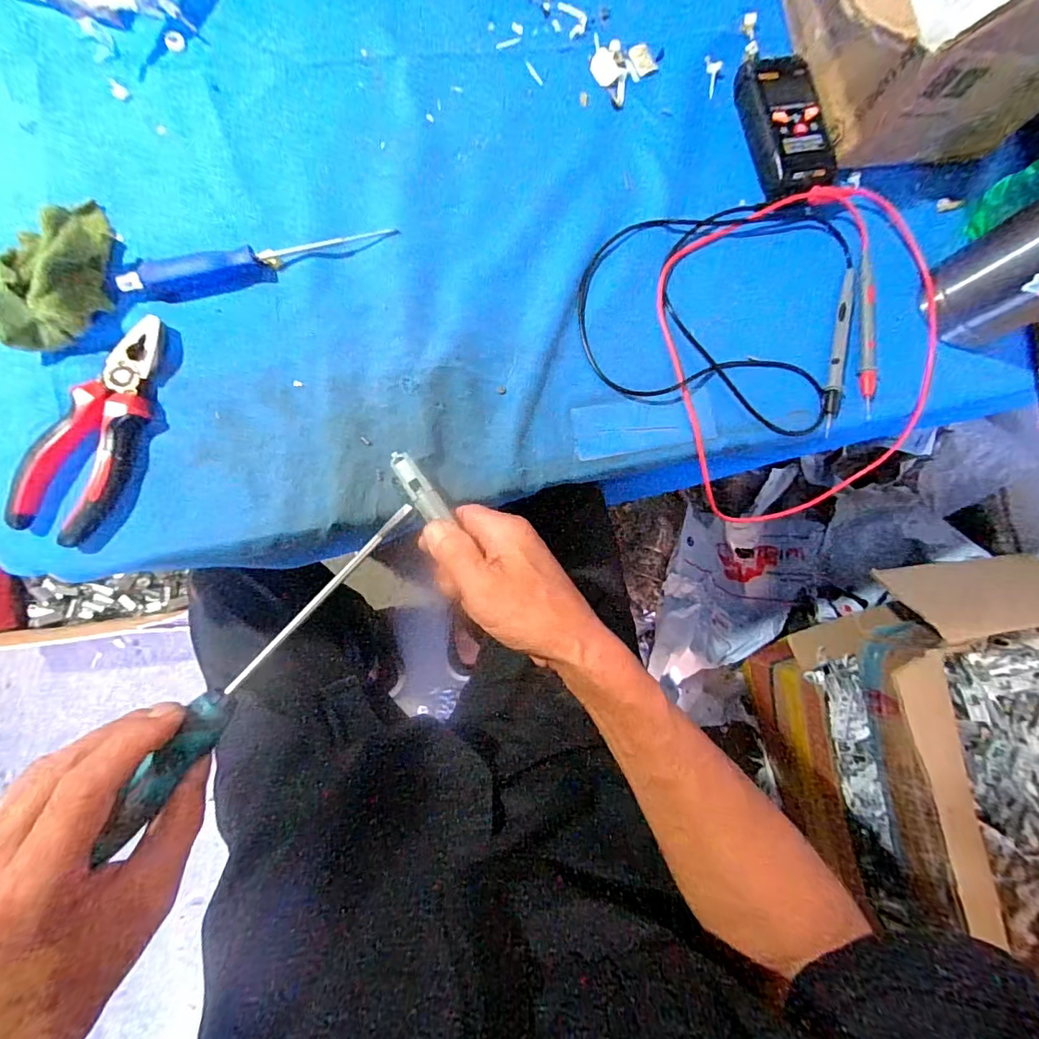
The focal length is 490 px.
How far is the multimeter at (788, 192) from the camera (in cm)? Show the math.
Opposite edges: (735, 79), (930, 393)
Actual span across the view ≈ 31.2 cm
Span in the image = √((930 − 735)² + (393 − 79)²) = 370 px
Depth = focal length × actual span ÷ span in the image = 490 × 31.2 ÷ 370 = 41.3 cm
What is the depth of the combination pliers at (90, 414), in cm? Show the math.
Opposite edges: (143, 317), (32, 525)
Actual span across the view ≈ 16.0 cm
Span in the image = √((143 − 32)² + (525 − 317)²) = 236 px
Depth = focal length × actual span ÷ span in the image = 490 × 16.0 ÷ 236 = 33.2 cm
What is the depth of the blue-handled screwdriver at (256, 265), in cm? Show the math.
Opposite edges: (116, 276), (399, 234)
Actual span across the view ≈ 20.9 cm
Span in the image = √((399 − 116)² + (276 − 234)²) = 286 px
Depth = focal length × actual span ÷ span in the image = 490 × 20.9 ÷ 286 = 35.8 cm
